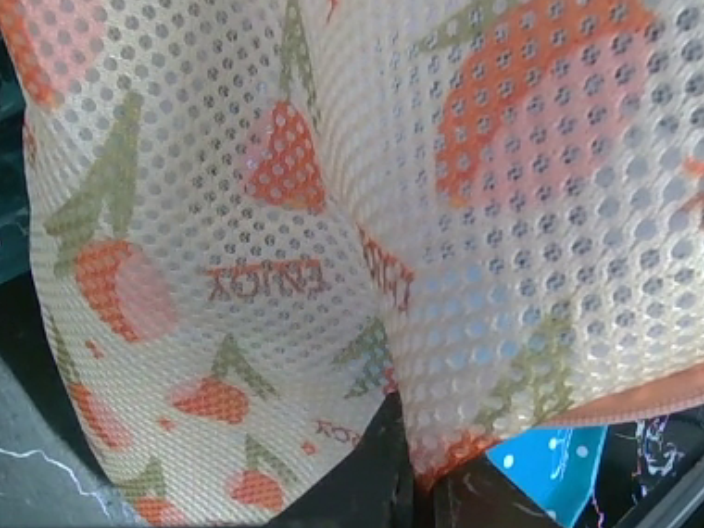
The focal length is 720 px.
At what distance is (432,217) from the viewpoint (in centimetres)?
10.3

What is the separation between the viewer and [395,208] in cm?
10.8

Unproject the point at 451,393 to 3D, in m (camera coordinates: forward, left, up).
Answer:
(0.101, -0.014, -0.018)

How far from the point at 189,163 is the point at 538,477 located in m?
0.315

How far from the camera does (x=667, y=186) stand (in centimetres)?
8.4

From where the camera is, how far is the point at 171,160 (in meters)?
0.158

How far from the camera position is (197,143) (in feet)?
0.511

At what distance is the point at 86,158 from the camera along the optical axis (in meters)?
0.162

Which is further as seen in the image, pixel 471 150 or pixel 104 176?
pixel 104 176

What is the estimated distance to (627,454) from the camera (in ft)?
1.532

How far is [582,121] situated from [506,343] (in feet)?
0.100

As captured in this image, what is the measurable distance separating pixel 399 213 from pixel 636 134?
0.036 meters

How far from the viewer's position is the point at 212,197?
0.520 ft

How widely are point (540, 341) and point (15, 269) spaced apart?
142 millimetres

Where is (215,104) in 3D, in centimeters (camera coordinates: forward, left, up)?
(15.2, 2.7, 3.2)

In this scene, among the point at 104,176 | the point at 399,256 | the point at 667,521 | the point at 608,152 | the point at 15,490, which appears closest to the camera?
the point at 608,152

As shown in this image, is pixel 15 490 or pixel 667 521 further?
pixel 667 521
